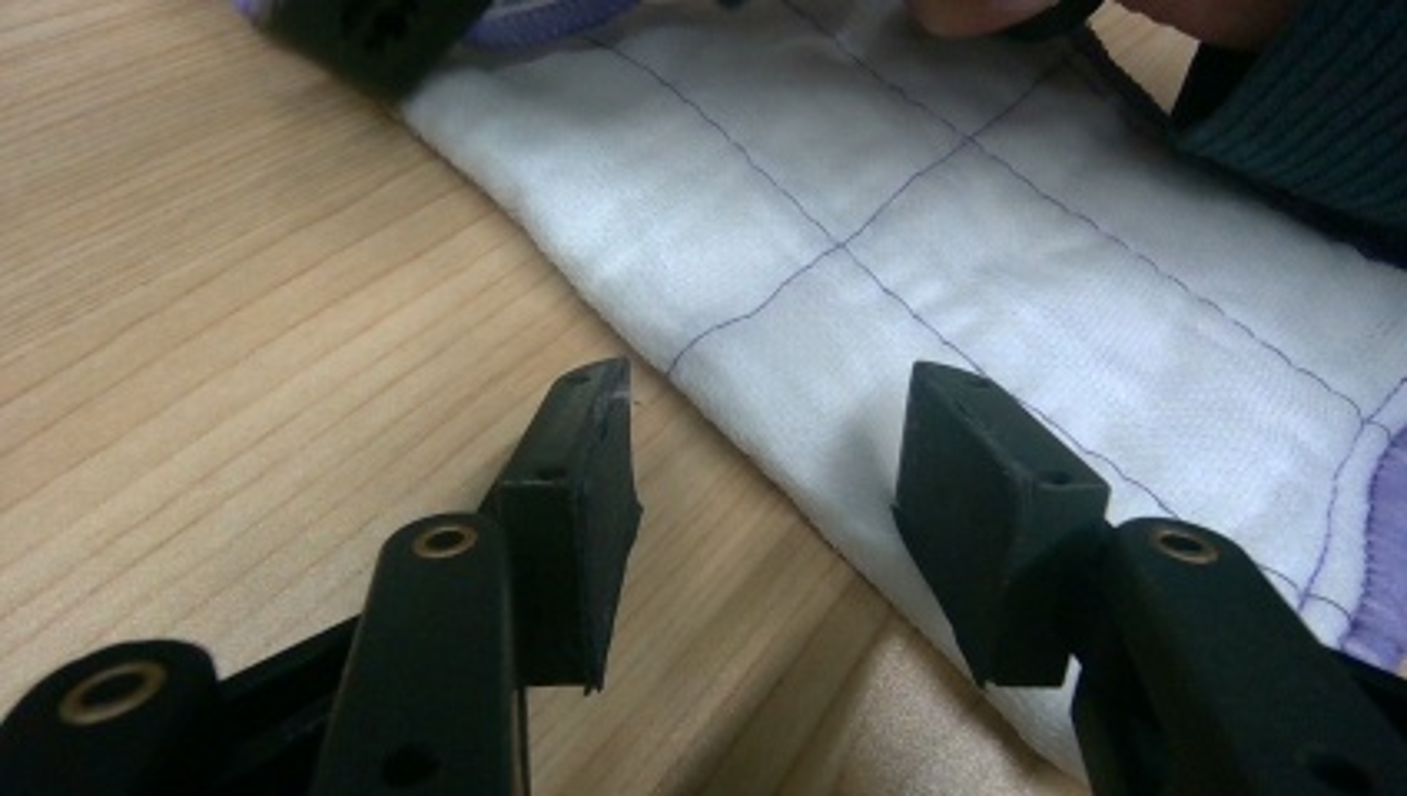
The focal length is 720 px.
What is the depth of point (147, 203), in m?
0.128
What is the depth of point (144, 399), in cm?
10.9
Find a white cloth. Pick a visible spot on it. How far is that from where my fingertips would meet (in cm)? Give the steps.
Where the fingertips would meet: at (765, 446), depth ≈ 11.4 cm
White cloth: at (993, 280), depth ≈ 13.5 cm
Forward = object depth - fingertip depth = 13.5 - 11.4 = 2.1 cm
Right of the fingertips ≈ 4.5 cm
Down from the fingertips ≈ -3.0 cm
Total distance = √(forward² + right² + down²) = √(2.1² + 4.5² + (-3.0)²) = 5.8 cm
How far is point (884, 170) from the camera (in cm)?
14.3
